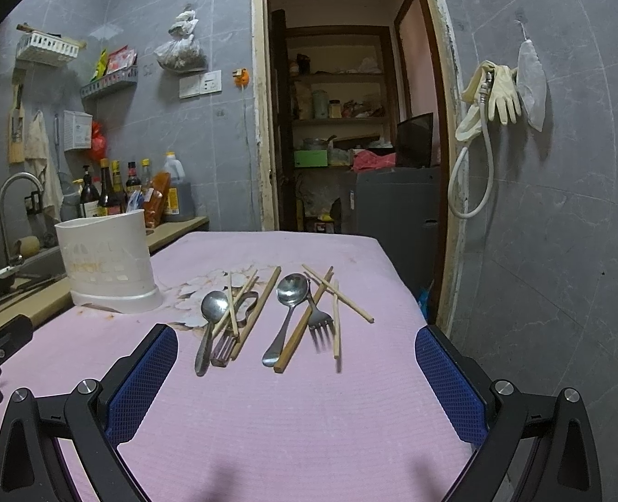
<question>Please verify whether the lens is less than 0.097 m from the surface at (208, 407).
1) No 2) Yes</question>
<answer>1) No</answer>
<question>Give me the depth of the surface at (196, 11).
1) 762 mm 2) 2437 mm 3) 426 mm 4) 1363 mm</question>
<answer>1) 762 mm</answer>
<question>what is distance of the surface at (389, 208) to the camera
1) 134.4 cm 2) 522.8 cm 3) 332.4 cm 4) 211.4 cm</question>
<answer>1) 134.4 cm</answer>
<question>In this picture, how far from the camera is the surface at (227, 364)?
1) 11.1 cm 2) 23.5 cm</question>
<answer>2) 23.5 cm</answer>
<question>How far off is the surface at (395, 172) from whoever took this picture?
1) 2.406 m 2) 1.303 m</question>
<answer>2) 1.303 m</answer>
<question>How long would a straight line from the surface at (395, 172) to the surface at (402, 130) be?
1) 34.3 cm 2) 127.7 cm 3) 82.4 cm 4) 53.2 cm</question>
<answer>4) 53.2 cm</answer>
